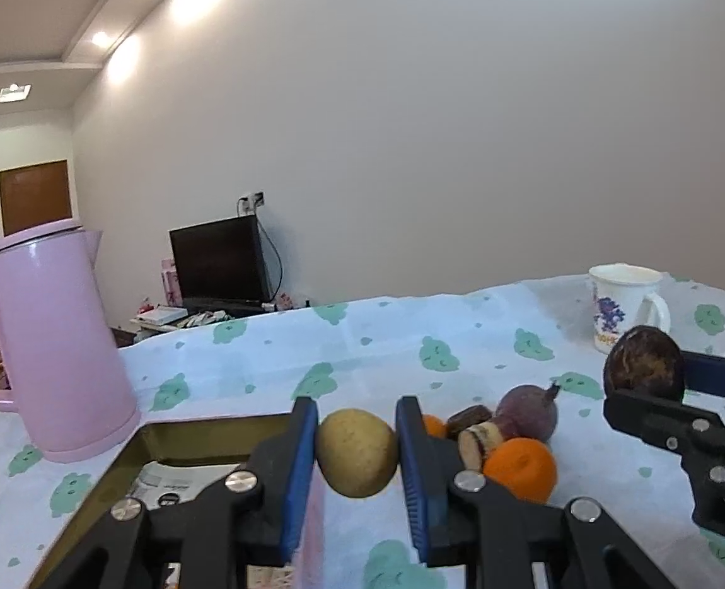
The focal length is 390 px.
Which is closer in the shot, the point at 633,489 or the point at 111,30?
the point at 633,489

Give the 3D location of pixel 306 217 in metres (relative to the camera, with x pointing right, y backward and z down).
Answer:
(-0.261, -1.776, -0.364)

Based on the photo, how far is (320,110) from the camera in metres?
1.599

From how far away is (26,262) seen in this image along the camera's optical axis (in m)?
0.251

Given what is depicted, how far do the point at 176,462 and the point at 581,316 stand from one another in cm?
51.0

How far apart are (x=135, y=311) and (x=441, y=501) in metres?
3.465

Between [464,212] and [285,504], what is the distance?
1.436 m

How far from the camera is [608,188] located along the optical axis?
110.8 cm

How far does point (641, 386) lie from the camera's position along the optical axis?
0.126 meters

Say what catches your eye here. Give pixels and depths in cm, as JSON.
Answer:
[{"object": "white mug", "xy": [622, 315], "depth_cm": 36.8}, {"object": "pink kettle", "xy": [45, 347], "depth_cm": 26.7}, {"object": "yellow-green round fruit", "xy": [357, 452], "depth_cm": 9.9}, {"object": "purple fruit", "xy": [527, 413], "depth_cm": 25.0}, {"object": "pink tin box", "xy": [190, 429], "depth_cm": 27.4}]

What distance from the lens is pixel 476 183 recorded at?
1.353m

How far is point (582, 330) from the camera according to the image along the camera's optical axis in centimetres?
45.5

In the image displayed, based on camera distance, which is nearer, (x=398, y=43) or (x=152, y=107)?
(x=398, y=43)

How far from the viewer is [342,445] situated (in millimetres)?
100

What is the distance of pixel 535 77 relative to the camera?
113.0cm

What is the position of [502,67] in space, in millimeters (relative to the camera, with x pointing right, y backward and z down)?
(517, -1179, -841)

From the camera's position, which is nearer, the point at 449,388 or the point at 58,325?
the point at 58,325

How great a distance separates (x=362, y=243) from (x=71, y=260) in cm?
140.7
